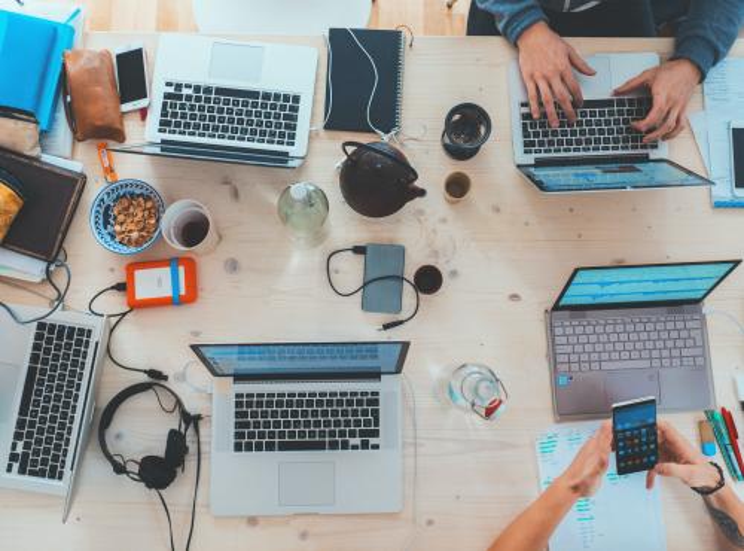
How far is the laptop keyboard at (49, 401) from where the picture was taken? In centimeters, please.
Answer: around 139.9 cm
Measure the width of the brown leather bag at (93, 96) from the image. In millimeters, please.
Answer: around 99 mm
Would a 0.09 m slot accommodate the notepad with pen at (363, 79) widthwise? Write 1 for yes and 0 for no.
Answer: 0
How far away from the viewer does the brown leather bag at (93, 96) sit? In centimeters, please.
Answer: around 146.9 cm
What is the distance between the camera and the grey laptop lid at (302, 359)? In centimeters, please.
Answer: around 134.9 cm
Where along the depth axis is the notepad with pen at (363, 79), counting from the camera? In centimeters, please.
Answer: around 153.2 cm
